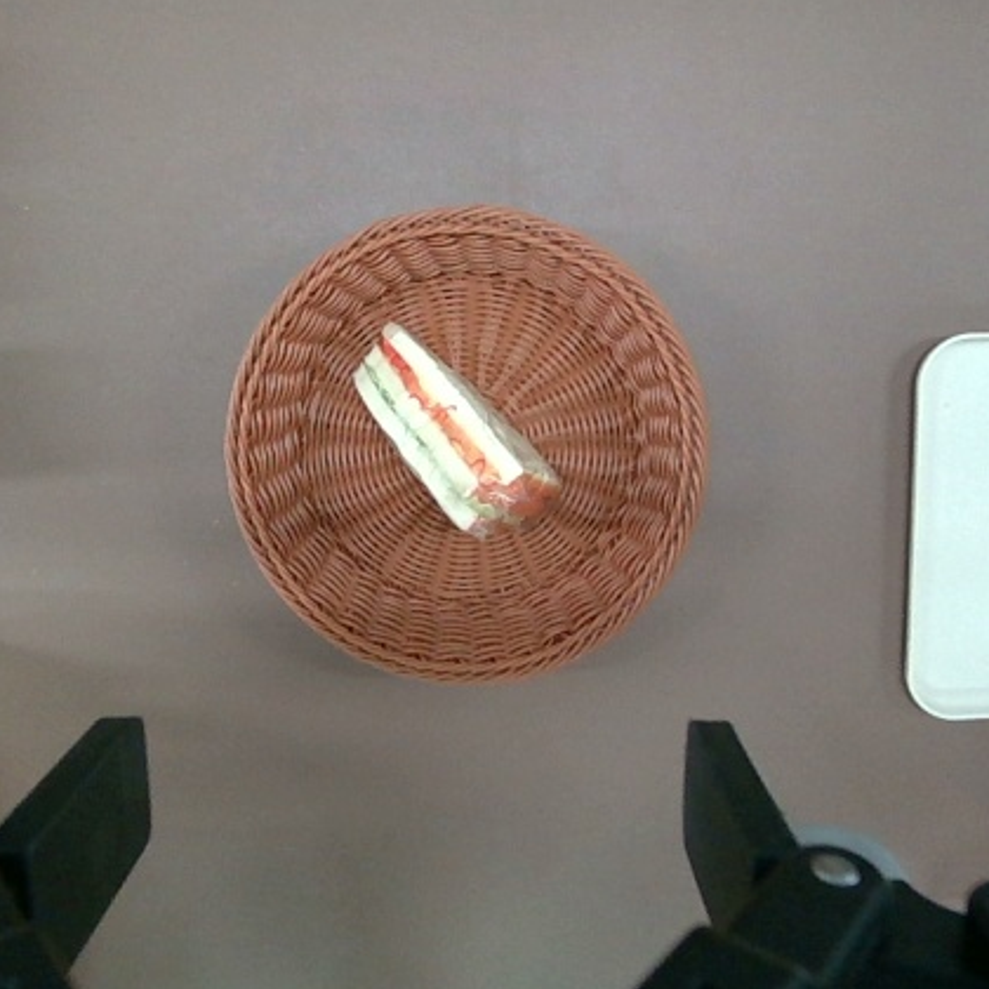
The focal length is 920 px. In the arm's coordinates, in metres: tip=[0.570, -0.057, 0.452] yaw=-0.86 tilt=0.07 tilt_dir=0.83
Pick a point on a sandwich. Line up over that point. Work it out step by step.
Sandwich: at (450, 436)
Where the gripper would land: (470, 479)
Offset right in the image ≈ -0.011 m
Offset up in the image ≈ 0.020 m
Image right, in the arm's axes = (cos(yaw), sin(yaw)) = (cos(-0.86), sin(-0.86)) = (0.652, -0.758)
Image up, in the arm's axes = (-sin(yaw), cos(yaw)) = (0.758, 0.652)
Move = offset right * image right + offset up * image up = -0.011 * (0.652, -0.758) + 0.020 * (0.758, 0.652) = (0.008, 0.021) m
Target = tip + move = (0.570, -0.057) + (0.008, 0.021) = (0.578, -0.036) m
Length of the move = sqrt(0.008^2 + 0.021^2) = 0.022 m
Already lined up (within 0.02 m)? 0.022 >= 0.02, so no
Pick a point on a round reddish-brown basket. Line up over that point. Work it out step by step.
Round reddish-brown basket: at (300, 547)
Where the gripper would land: (470, 479)
Offset right in the image ≈ -0.113 m
Offset up in the image ≈ -0.056 m
Image right, in the arm's axes = (cos(yaw), sin(yaw)) = (cos(-0.86), sin(-0.86)) = (0.652, -0.758)
Image up, in the arm's axes = (-sin(yaw), cos(yaw)) = (0.758, 0.652)
Move = offset right * image right + offset up * image up = -0.113 * (0.652, -0.758) + (-0.056) * (0.758, 0.652) = (-0.116, 0.049) m
Target = tip + move = (0.570, -0.057) + (-0.116, 0.049) = (0.454, -0.008) m
Length of the move = sqrt((-0.116)^2 + 0.049^2) = 0.126 m
Already lined up (within 0.02 m)? 0.126 >= 0.02, so no
